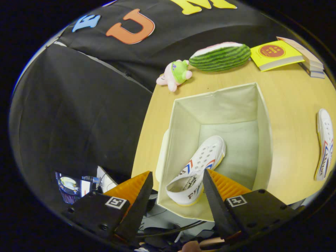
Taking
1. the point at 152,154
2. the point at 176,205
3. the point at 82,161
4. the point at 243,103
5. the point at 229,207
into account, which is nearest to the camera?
the point at 229,207

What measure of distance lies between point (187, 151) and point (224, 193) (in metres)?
0.227

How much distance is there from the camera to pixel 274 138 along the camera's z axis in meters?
0.217

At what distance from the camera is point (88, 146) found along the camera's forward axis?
75.9cm

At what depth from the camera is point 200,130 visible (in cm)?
38.4

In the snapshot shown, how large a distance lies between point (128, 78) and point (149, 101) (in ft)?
1.035

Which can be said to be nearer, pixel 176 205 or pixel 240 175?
pixel 176 205

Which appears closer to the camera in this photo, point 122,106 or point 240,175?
point 240,175

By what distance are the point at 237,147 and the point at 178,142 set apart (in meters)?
0.179

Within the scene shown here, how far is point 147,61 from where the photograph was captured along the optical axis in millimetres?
721

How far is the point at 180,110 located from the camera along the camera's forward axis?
28.7 centimetres

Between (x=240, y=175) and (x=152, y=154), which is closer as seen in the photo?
(x=240, y=175)

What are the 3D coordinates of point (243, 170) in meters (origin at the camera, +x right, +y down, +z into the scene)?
(0.206, 0.142, 0.244)

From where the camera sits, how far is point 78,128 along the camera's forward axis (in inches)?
27.23

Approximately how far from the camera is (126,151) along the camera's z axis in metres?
0.954

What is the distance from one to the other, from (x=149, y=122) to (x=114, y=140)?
47.4cm

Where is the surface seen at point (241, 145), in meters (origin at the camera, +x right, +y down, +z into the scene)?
(0.211, 0.063, 0.278)

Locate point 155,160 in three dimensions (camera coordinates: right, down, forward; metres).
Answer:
(-0.058, 0.171, 0.479)

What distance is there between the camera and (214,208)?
7.3cm

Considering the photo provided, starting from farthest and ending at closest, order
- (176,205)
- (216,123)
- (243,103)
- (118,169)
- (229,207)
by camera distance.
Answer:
(118,169), (216,123), (243,103), (176,205), (229,207)

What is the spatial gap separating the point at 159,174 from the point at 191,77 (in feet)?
1.840

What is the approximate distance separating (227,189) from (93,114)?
0.946 m

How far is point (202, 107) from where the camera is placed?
0.930ft
